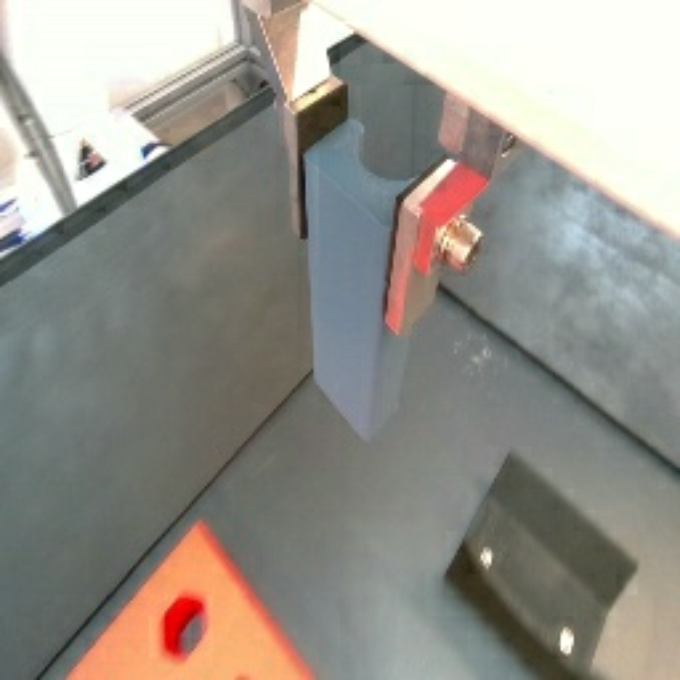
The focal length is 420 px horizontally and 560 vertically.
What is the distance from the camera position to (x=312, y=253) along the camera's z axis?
0.522ft

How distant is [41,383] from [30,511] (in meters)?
0.08

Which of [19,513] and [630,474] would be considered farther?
[630,474]

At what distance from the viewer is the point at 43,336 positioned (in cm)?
33.7

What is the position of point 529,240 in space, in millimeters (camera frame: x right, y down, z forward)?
(232, -90, 486)

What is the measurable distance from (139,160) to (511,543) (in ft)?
1.80

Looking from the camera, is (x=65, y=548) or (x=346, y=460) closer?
(x=65, y=548)

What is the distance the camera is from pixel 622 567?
0.35 metres

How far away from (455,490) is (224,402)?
242 millimetres

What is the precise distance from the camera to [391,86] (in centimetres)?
53.2

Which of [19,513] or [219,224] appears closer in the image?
[19,513]

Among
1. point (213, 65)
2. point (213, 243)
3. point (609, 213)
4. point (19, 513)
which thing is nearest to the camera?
point (19, 513)

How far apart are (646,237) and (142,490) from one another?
0.54 meters

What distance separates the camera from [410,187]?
0.373 ft

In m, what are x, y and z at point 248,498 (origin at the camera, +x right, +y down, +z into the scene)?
(-0.083, 0.115, 0.412)

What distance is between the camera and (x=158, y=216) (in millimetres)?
385

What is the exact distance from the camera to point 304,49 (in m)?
0.12

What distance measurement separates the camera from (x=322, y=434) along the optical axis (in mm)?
446

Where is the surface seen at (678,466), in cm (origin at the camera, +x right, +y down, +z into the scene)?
(35.3, 9.4, 41.9)

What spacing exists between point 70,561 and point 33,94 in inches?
13.47

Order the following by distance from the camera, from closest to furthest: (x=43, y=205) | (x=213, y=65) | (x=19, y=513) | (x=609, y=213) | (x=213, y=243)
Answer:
1. (x=19, y=513)
2. (x=213, y=243)
3. (x=609, y=213)
4. (x=43, y=205)
5. (x=213, y=65)

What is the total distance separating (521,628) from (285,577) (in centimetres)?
20.4

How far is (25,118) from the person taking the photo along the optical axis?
41.2cm
